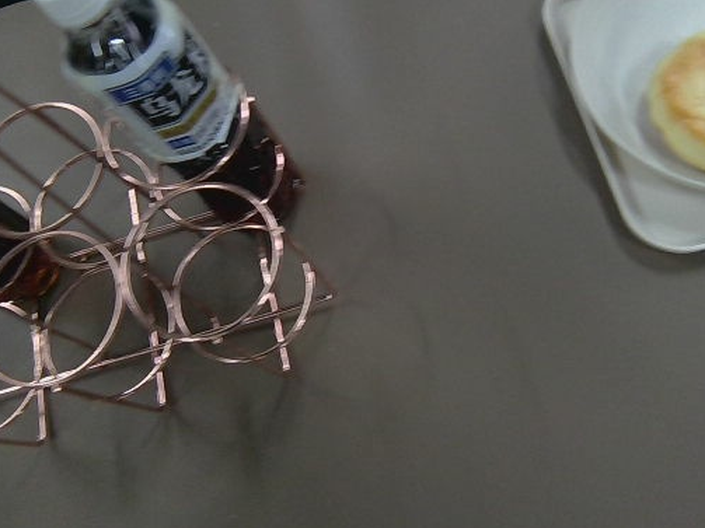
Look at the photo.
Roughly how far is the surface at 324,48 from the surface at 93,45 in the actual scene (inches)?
9.5 inches
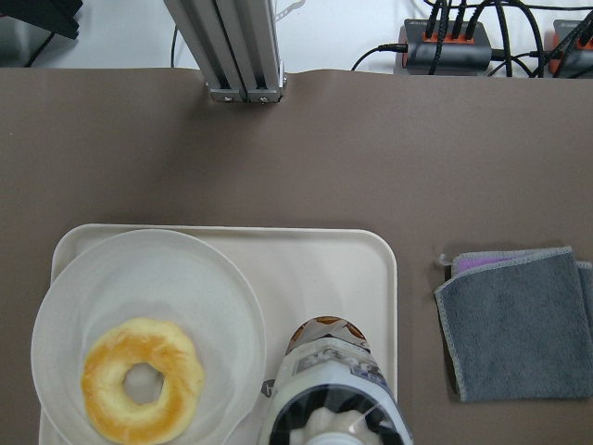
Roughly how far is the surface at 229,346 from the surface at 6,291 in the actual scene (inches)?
8.5 inches
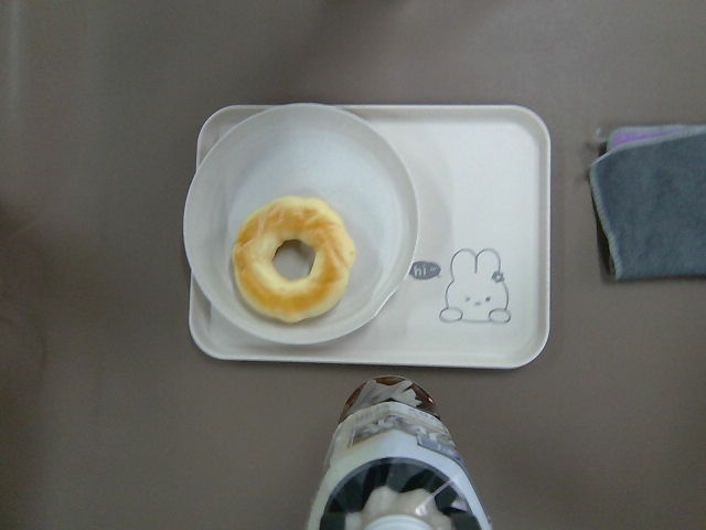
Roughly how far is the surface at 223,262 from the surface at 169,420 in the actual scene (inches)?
5.8 inches
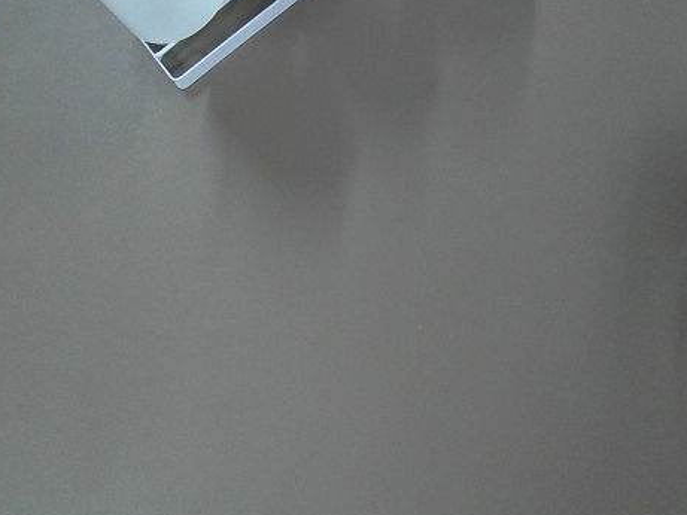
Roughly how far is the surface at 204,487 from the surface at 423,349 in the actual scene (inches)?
6.2 inches
